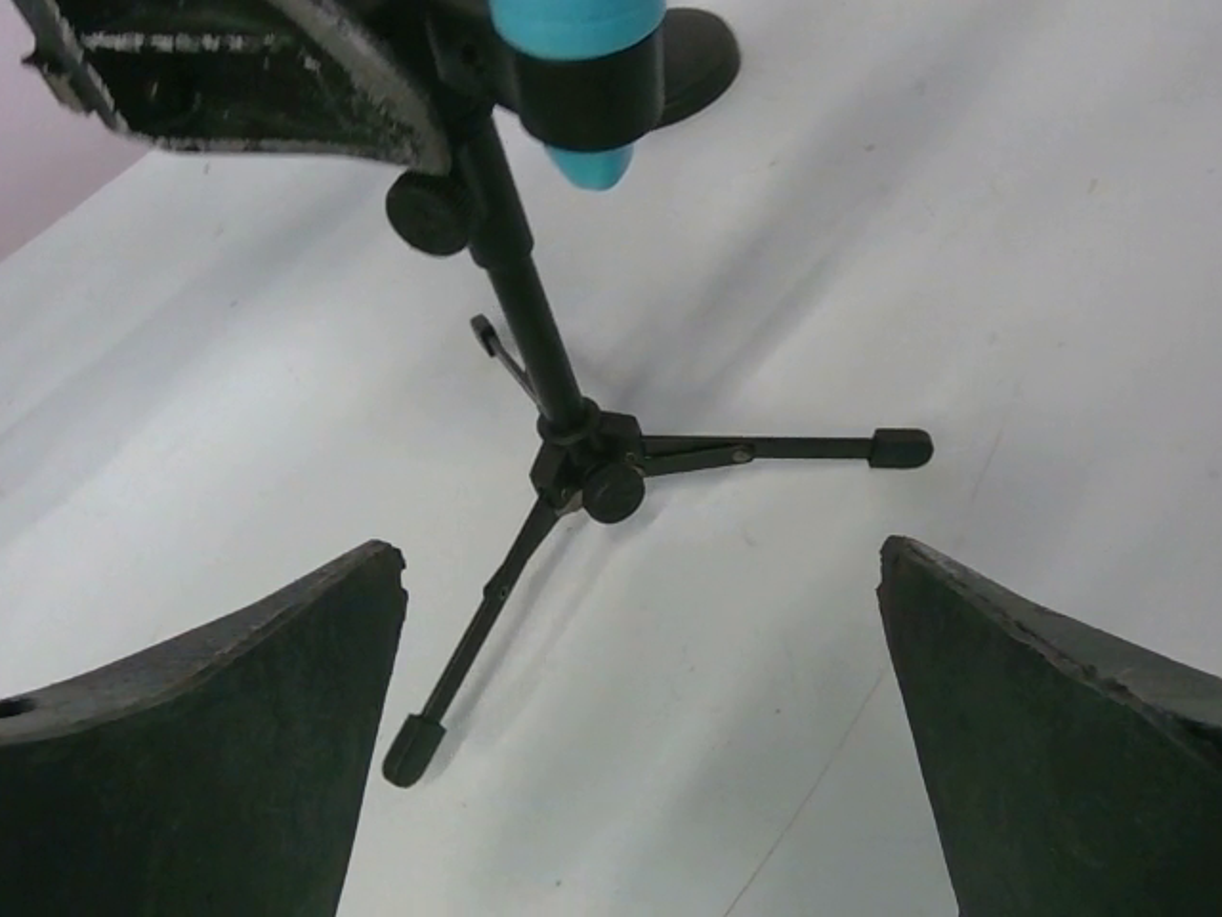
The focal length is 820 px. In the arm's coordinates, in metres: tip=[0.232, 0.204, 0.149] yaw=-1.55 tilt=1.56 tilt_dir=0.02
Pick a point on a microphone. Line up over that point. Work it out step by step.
Microphone: pixel (587, 42)
Going straight down, the gripper lands at: (764, 781)
Gap right in the image ≈ 0.009 m (measured parallel to the ground, though from here the point appears left of the landing spot)
Gap up in the image ≈ 0.063 m
Image right, in the arm's axes = (cos(yaw), sin(yaw)) = (cos(-1.55), sin(-1.55)) = (0.021, -1.000)
Image up, in the arm's axes = (-sin(yaw), cos(yaw)) = (1.000, 0.021)
Move = gap right × image right + gap up × image up = 0.009 × (0.021, -1.000) + 0.063 × (1.000, 0.021) = (0.063, -0.008) m
Target = tip + move = (0.232, 0.204) + (0.063, -0.008) = (0.295, 0.196) m
Length of the move = √(0.063² + (-0.008)²) = 0.064 m
Lined up before moving (within 0.02 m)? 0.064 ≥ 0.02, so no
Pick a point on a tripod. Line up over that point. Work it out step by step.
Tripod: pixel (453, 211)
Going straight down, the gripper lands at: (764, 781)
Gap right in the image ≈ -0.039 m
Gap up in the image ≈ 0.088 m
Image right, in the arm's axes = (cos(yaw), sin(yaw)) = (cos(-1.55), sin(-1.55)) = (0.021, -1.000)
Image up, in the arm's axes = (-sin(yaw), cos(yaw)) = (1.000, 0.021)
Move = gap right × image right + gap up × image up = -0.039 × (0.021, -1.000) + 0.088 × (1.000, 0.021) = (0.087, 0.041) m
Target = tip + move = (0.232, 0.204) + (0.087, 0.041) = (0.319, 0.245) m
Length of the move = √(0.087² + 0.041²) = 0.096 m
Lined up before moving (within 0.02 m)? 0.096 ≥ 0.02, so no
